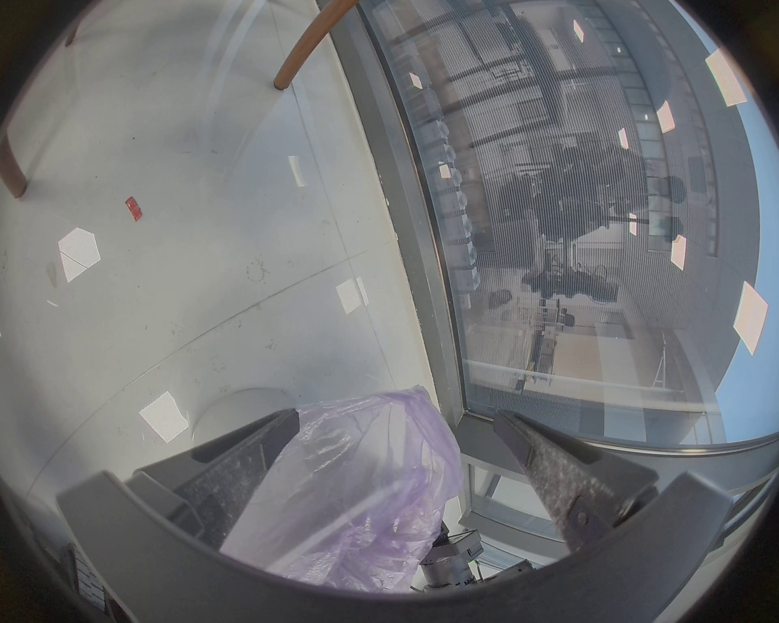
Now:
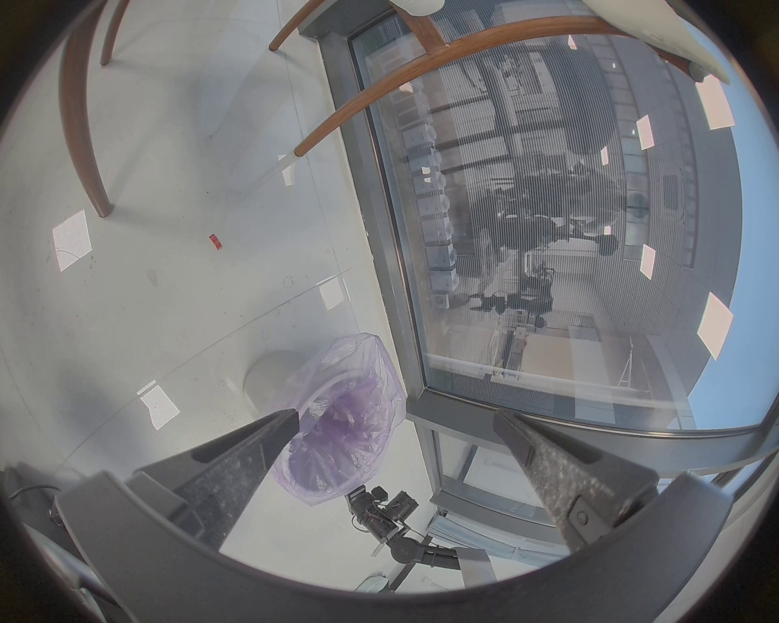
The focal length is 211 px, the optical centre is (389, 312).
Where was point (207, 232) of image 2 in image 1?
[123, 195]
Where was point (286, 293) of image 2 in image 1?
[252, 290]
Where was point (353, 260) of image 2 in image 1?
[368, 240]
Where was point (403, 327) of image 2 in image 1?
[440, 337]
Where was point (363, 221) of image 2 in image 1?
[381, 186]
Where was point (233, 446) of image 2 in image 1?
on the gripper
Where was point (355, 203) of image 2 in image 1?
[368, 160]
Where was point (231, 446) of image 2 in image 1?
on the gripper
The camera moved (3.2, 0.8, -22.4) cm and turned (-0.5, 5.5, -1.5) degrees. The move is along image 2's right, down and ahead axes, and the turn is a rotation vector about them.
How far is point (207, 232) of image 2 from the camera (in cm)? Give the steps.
Match in image 1: (123, 195)
Lens distortion: too large to triangulate
Estimated depth ≈ 30.5 cm
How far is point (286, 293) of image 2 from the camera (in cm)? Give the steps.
Match in image 1: (252, 290)
Lens distortion: too large to triangulate
Estimated depth ≈ 45.7 cm
